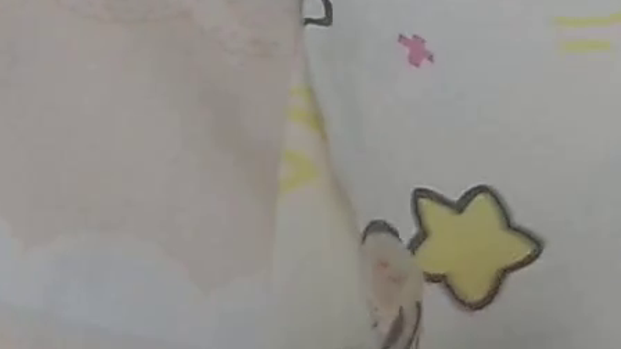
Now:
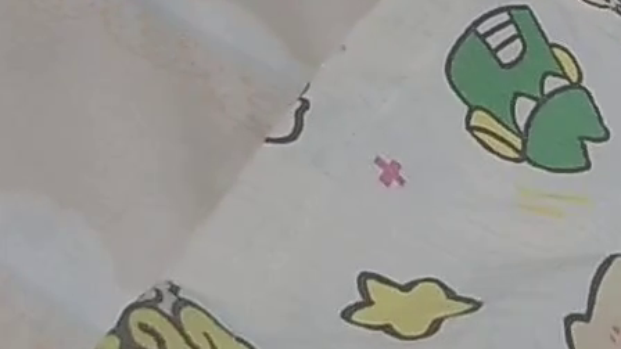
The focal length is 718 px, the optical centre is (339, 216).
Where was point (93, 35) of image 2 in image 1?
[48, 16]
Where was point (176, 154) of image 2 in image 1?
[195, 119]
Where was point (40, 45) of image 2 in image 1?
out of view
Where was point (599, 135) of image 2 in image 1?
out of view
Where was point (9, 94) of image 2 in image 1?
out of view
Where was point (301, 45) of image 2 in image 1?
out of view
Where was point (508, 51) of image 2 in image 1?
out of view
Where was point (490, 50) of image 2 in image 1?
out of view
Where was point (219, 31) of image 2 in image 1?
out of view
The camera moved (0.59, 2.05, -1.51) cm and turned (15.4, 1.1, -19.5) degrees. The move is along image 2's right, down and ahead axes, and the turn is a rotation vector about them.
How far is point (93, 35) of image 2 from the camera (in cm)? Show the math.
Match in image 1: (48, 16)
Lens distortion: too large to triangulate
Depth ~ 15.5 cm
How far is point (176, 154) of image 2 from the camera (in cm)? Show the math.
Match in image 1: (195, 119)
Lens distortion: small
With the camera's turn undone = (195, 119) rotated by (-15.4, -1.1, 19.5) degrees = (190, 265)
Parallax in y = 265 - 154 = 111 px
Pixels from centre = 265 - 216 = 49 px
Depth = (focal length * move down - pixels from centre * move ahead) / parallax = (718 * 2.05 - 49 * (-1.51)) / 111 = (1471.9 - (-73.99)) / 111 = 1545.89 / 111 = 13.9 cm
